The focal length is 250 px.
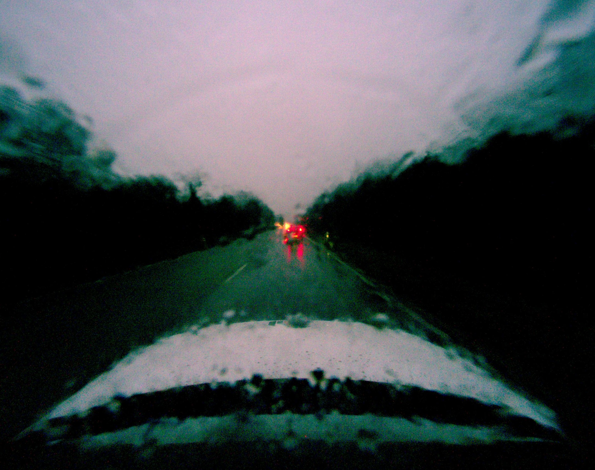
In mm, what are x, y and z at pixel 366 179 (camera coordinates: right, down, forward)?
(6351, -5007, 23509)

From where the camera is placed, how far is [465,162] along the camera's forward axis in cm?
988

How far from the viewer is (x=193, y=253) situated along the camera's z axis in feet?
48.1

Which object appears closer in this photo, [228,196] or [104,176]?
[104,176]

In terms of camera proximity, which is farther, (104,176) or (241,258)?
(104,176)

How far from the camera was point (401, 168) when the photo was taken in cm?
2303

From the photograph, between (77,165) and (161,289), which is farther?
(77,165)

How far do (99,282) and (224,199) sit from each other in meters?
35.8

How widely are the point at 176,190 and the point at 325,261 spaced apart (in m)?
16.1

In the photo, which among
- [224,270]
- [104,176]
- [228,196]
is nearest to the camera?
[224,270]

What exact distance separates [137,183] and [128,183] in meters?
0.57

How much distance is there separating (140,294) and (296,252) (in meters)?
18.5

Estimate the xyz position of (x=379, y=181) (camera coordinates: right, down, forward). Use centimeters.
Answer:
(751, -484, 2368)

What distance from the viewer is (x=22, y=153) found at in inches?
437

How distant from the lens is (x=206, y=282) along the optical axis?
6.85 metres

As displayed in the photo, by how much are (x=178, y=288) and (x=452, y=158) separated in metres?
10.7

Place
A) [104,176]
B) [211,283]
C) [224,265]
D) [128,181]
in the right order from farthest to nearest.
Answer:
1. [128,181]
2. [104,176]
3. [224,265]
4. [211,283]

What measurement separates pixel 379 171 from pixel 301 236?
29.8ft

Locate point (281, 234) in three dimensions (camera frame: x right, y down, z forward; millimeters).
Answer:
(-1512, -43, 23823)

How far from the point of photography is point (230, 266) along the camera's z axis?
9.56 m

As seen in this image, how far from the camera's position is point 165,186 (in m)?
20.3

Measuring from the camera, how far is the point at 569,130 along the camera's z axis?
21.0 ft

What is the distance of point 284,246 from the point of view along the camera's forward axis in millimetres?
23940
